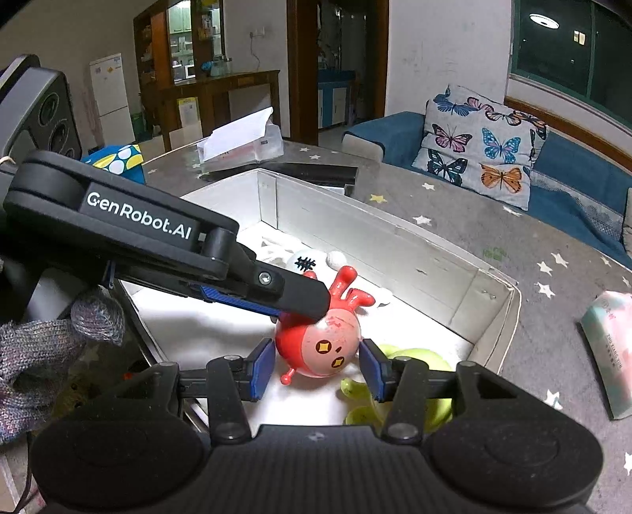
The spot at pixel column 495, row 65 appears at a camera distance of 113 centimetres.
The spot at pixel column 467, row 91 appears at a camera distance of 121 centimetres.
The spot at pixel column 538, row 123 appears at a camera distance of 100 centimetres.
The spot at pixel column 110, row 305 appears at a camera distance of 11 centimetres.
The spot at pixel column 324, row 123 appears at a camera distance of 289 centimetres.
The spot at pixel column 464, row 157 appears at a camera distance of 119 centimetres.
